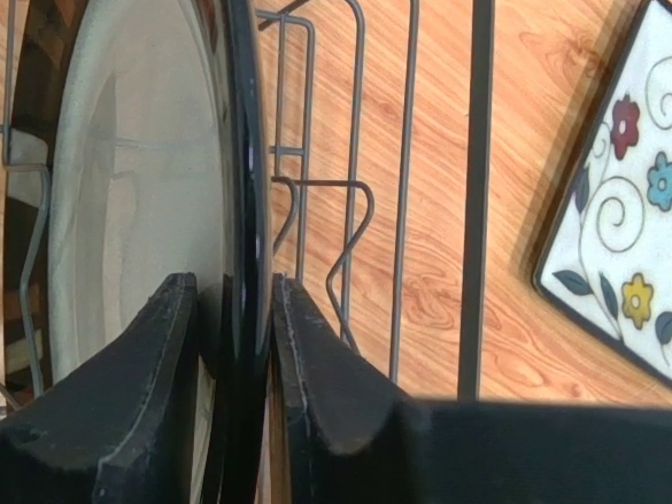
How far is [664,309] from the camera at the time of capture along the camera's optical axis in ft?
1.733

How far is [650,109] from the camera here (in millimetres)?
506

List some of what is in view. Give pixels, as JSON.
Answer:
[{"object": "round dark-rimmed plate", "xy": [134, 140]}, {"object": "rack", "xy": [480, 140]}]

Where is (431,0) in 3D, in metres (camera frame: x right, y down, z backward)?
(0.051, -0.139, -0.410)

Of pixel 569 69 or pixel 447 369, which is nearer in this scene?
pixel 447 369

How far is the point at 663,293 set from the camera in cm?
52.6

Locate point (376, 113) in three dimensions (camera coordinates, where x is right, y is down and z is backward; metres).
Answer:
(0.020, -0.074, -0.395)

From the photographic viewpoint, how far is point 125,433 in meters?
0.071

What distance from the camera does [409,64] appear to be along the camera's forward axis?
342 mm

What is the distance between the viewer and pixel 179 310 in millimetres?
117

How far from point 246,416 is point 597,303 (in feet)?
1.338

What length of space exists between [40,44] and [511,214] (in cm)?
30.6

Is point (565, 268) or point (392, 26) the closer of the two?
point (392, 26)

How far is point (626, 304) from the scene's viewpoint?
502mm

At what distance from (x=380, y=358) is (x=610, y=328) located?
0.163 m

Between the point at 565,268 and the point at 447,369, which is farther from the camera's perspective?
the point at 565,268

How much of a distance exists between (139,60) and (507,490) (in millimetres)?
157

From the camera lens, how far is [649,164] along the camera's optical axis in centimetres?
50.9
